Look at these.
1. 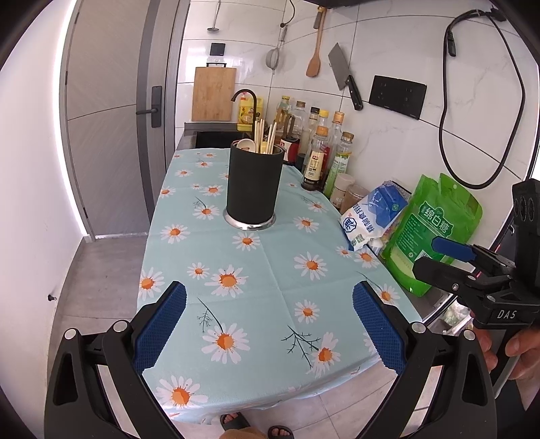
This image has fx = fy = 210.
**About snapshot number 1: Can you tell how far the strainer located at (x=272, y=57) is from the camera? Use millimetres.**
918 millimetres

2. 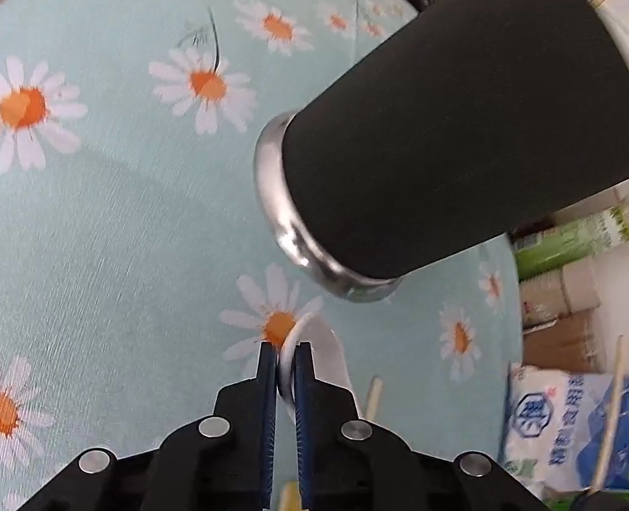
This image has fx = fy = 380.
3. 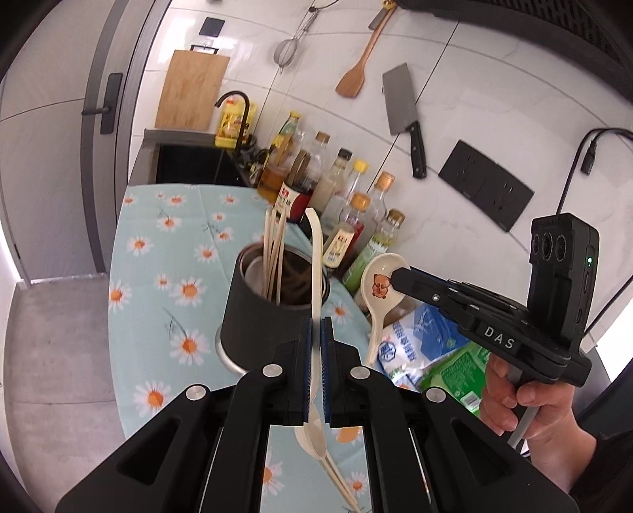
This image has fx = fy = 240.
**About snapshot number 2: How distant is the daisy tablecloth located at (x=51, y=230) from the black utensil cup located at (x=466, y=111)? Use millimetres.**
150 millimetres

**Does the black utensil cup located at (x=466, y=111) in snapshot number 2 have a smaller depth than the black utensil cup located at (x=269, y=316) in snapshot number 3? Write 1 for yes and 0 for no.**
1

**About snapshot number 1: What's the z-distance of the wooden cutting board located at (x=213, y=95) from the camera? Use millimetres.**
1067 millimetres

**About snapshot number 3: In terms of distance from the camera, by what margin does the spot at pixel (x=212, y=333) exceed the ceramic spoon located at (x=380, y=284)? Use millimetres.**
151 millimetres

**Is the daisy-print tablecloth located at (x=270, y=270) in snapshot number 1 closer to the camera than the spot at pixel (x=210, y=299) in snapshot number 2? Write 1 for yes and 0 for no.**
0

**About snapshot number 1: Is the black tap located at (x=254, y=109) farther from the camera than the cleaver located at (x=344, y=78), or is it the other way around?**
The black tap

